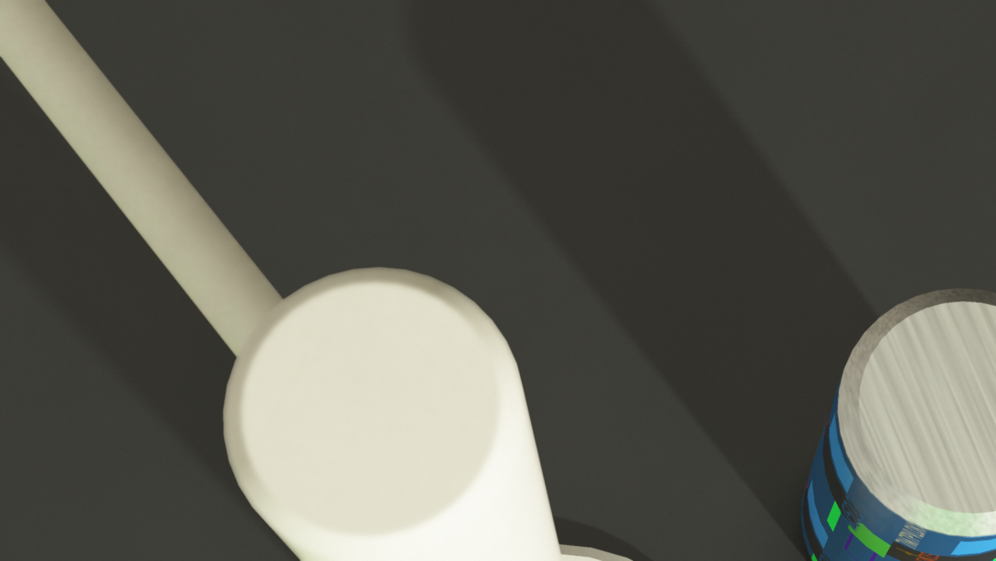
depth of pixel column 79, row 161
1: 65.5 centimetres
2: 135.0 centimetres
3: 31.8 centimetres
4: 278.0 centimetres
1: 65.5 centimetres

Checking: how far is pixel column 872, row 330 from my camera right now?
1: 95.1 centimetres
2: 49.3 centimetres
2: 49.3 centimetres

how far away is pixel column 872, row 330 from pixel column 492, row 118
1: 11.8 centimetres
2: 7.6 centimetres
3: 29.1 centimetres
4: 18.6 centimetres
4: 18.6 centimetres

